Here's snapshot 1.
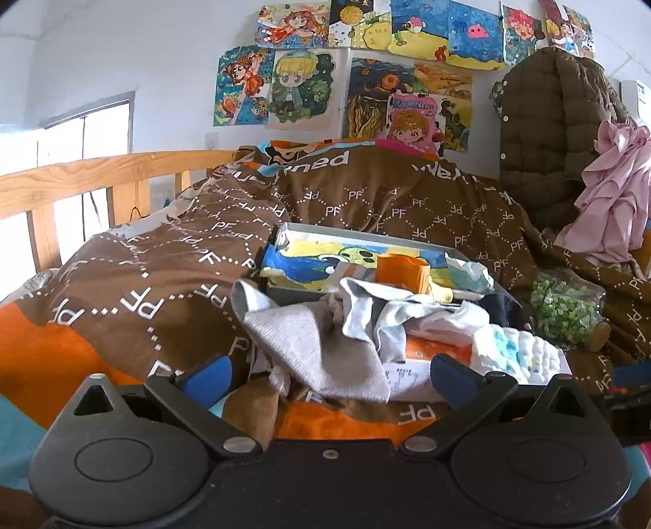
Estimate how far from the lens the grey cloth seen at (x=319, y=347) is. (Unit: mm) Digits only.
230
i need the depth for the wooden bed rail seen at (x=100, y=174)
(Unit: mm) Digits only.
394
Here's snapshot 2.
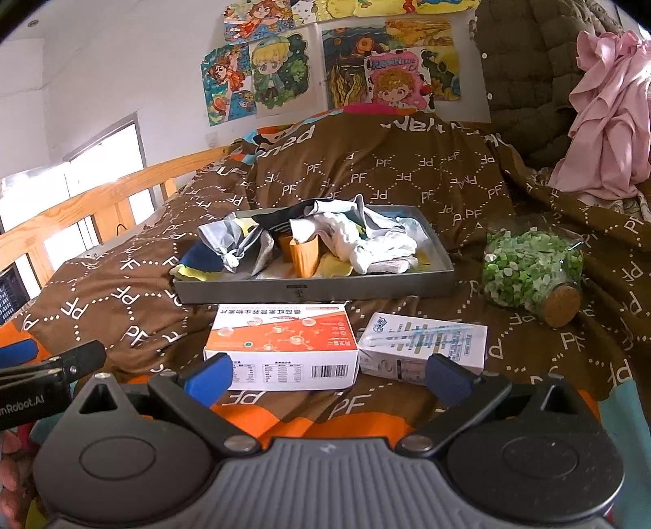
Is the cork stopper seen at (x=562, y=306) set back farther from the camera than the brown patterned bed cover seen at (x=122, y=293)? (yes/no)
No
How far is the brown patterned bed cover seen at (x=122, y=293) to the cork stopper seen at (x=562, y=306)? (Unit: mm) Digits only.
490
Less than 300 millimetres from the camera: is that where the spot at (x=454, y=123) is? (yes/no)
No
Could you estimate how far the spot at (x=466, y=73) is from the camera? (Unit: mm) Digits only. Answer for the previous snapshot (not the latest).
1018
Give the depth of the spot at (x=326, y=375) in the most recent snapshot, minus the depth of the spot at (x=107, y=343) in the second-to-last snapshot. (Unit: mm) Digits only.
62
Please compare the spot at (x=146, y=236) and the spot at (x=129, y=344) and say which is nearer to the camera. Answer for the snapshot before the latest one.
spot at (x=129, y=344)
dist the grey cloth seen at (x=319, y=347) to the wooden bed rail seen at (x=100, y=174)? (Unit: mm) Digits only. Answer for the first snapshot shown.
456
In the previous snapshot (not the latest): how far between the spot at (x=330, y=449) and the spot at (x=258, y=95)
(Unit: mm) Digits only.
1340
